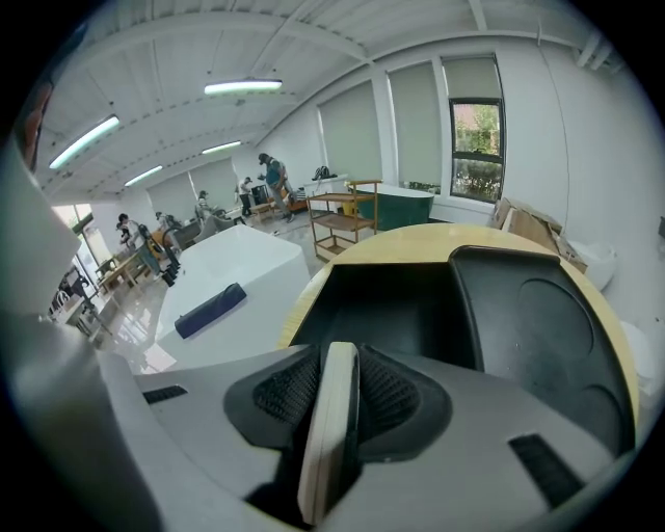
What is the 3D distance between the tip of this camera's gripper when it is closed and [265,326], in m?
0.716

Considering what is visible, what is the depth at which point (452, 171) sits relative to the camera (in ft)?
6.649

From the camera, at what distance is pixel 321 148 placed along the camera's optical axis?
3.357 metres

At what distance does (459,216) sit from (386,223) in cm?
127.1

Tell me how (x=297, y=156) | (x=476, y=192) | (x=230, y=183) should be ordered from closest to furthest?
(x=476, y=192) < (x=297, y=156) < (x=230, y=183)

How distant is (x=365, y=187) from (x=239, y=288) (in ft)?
8.561

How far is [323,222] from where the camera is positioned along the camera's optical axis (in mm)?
1557

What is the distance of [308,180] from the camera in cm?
427.9

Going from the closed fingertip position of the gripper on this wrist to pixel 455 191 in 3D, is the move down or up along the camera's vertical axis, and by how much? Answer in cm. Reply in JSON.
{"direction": "up", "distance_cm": 135.5}

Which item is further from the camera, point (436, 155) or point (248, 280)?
point (436, 155)

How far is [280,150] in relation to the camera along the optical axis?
4.348 m

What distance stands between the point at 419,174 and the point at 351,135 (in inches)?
64.54

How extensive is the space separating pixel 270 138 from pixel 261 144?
2.677ft

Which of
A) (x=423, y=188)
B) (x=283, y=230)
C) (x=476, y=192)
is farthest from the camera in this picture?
(x=283, y=230)

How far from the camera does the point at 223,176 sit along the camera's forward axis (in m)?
4.622

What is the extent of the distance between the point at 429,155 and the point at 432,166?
0.202 metres

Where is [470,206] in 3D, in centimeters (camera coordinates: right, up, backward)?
(206.8, 95.0, -191.8)

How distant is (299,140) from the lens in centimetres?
363.0

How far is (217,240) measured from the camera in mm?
1307

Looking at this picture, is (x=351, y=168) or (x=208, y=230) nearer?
(x=208, y=230)

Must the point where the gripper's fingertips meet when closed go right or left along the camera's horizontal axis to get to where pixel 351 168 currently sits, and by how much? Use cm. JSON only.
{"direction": "right", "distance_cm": 34.7}

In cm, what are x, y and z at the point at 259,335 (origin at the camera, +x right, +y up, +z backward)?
(-37.3, -32.7, -68.1)

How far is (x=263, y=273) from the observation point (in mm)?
619

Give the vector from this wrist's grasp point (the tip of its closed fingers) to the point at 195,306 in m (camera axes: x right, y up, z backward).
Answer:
(-0.516, -0.090, -0.355)

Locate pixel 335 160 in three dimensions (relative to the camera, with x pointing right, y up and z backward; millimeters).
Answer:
(-39, 2584, -3375)

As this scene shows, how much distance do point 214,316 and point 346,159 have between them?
3.817 metres

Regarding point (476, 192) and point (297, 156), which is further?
point (297, 156)
